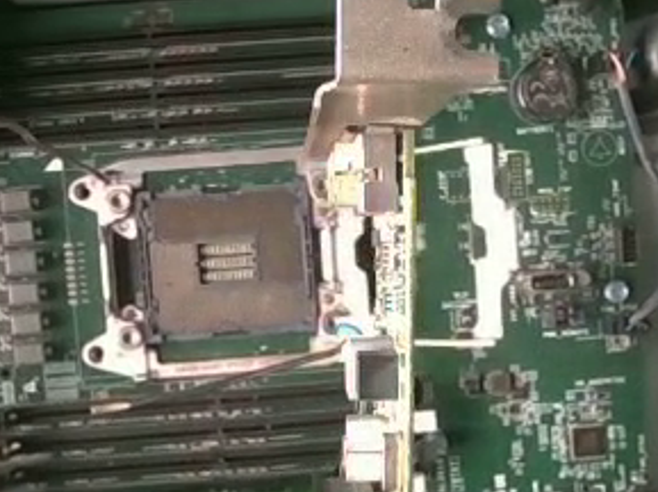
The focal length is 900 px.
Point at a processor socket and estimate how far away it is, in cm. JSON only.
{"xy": [210, 265], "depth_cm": 30.8}
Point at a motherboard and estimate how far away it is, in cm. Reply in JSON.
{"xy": [549, 413], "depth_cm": 31.6}
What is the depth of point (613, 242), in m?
0.313
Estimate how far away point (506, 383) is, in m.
0.313
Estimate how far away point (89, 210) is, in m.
0.308
